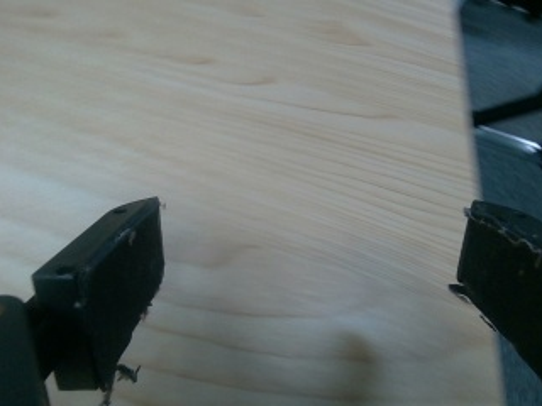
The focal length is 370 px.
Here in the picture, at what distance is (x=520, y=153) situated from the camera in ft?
3.637

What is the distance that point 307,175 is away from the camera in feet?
0.492

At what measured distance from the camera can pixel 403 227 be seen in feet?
0.473

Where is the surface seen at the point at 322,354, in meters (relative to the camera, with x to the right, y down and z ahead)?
(0.016, 0.046, 0.111)

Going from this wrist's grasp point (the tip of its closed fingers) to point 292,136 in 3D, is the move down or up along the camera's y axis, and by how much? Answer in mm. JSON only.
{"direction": "up", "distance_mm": 38}

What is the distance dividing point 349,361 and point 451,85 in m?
0.170

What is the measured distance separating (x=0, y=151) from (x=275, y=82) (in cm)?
11.7

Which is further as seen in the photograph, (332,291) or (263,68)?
(263,68)

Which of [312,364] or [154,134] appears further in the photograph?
[154,134]

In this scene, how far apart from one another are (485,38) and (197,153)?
1.701 metres

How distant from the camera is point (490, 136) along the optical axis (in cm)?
113.3

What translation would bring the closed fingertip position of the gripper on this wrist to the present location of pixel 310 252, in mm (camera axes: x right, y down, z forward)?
(4, 9, 18)

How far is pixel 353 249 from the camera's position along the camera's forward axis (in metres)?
0.134

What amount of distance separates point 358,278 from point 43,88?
0.145 m

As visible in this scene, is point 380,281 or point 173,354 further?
point 380,281

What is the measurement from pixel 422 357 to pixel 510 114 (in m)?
1.229

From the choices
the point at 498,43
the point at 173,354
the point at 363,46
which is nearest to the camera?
the point at 173,354

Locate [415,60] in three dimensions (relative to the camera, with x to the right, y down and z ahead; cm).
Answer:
(8.6, -8.5, 21.6)

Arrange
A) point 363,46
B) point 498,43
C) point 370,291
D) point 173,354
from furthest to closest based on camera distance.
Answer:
point 498,43 > point 363,46 > point 370,291 > point 173,354

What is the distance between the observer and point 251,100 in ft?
0.554

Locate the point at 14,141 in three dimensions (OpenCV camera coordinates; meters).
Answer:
(-0.094, -0.023, 0.133)

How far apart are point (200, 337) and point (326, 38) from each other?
0.178m

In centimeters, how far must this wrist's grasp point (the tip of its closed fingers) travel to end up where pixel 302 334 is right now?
3.2

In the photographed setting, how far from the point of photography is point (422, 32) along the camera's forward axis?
236 millimetres

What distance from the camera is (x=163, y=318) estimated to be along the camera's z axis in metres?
0.108

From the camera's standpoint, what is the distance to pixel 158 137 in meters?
0.146

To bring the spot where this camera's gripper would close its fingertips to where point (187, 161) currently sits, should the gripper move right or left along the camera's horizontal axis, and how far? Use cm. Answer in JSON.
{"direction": "left", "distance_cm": 4.2}
